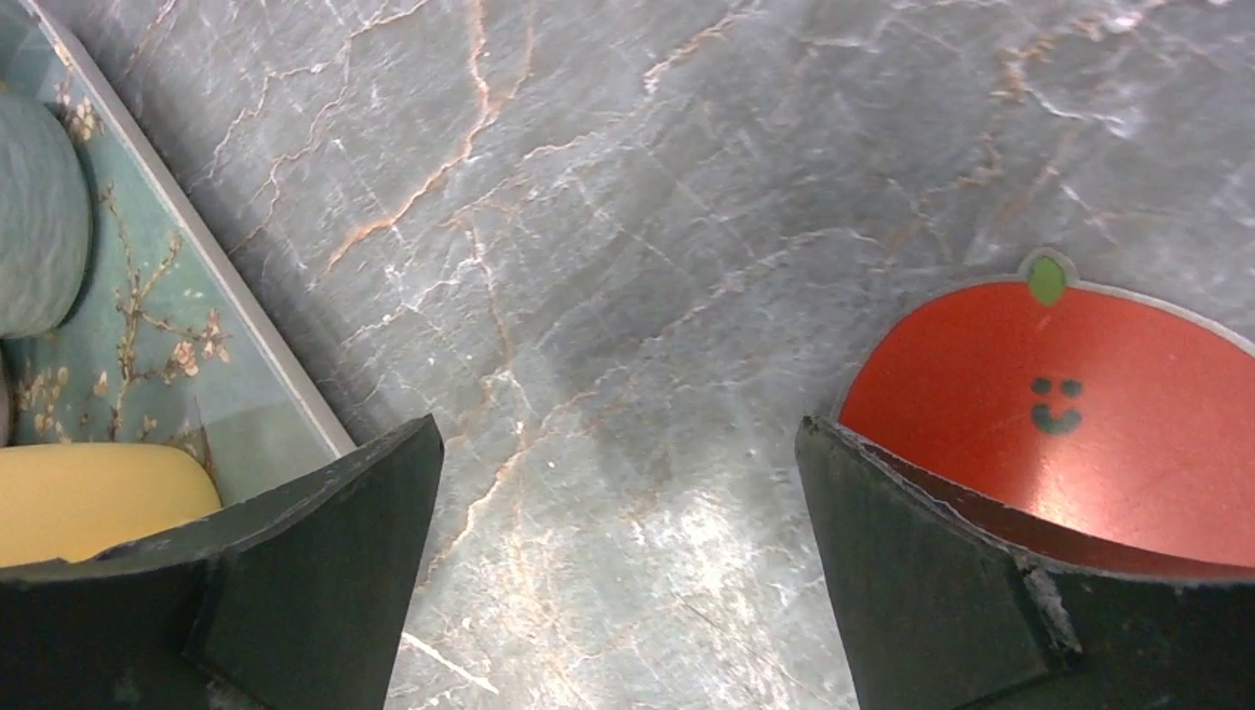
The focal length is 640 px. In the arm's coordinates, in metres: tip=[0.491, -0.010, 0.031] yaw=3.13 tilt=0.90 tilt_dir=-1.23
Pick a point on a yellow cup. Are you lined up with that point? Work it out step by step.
Yellow cup: pixel (91, 503)
Spot straight below the gripper: (651, 415)
Offset right in the picture ≈ -0.172 m
Offset up in the picture ≈ -0.031 m
Picture right, in the arm's axes = (cos(yaw), sin(yaw)) = (cos(3.13), sin(3.13)) = (-1.000, 0.012)
Picture up, in the arm's axes = (-sin(yaw), cos(yaw)) = (-0.012, -1.000)
Move = offset right × picture right + offset up × picture up = -0.172 × (-1.000, 0.012) + (-0.031) × (-0.012, -1.000) = (0.172, 0.029) m
Target = tip + move = (0.491, -0.010) + (0.172, 0.029) = (0.663, 0.019) m
Length of the move = √(0.172² + 0.029²) = 0.174 m
Lined up (within 0.02 m)? 0.174 ≥ 0.02, so no
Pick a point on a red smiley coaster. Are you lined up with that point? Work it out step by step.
Red smiley coaster: pixel (1067, 414)
Spot straight below the gripper: (651, 415)
Offset right in the picture ≈ 0.092 m
Offset up in the picture ≈ 0.006 m
Picture right, in the arm's axes = (cos(yaw), sin(yaw)) = (cos(3.13), sin(3.13)) = (-1.000, 0.012)
Picture up, in the arm's axes = (-sin(yaw), cos(yaw)) = (-0.012, -1.000)
Move = offset right × picture right + offset up × picture up = 0.092 × (-1.000, 0.012) + 0.006 × (-0.012, -1.000) = (-0.092, -0.005) m
Target = tip + move = (0.491, -0.010) + (-0.092, -0.005) = (0.399, -0.015) m
Length of the move = √((-0.092)² + (-0.005)²) = 0.092 m
Lined up (within 0.02 m)? 0.092 ≥ 0.02, so no
